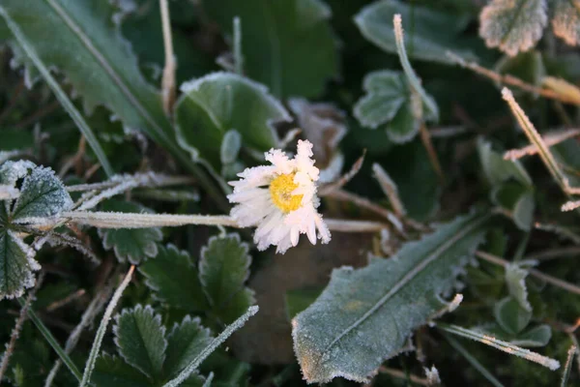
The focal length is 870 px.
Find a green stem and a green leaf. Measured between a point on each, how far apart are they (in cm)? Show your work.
Green stem: pixel (52, 341), depth ≈ 16.5 cm
Green leaf: pixel (381, 304), depth ≈ 17.2 cm
Difference across the image ≈ 6.3 cm
Depth difference = 17.2 - 16.5 = 0.7 cm
Distance = √(difference across the image² + depth difference²) = √(6.3² + 0.7²) = 6.3 cm
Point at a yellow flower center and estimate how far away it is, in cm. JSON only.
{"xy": [285, 193], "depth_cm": 16.2}
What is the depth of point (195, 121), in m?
0.194
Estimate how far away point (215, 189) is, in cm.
20.0
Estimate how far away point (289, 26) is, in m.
0.228
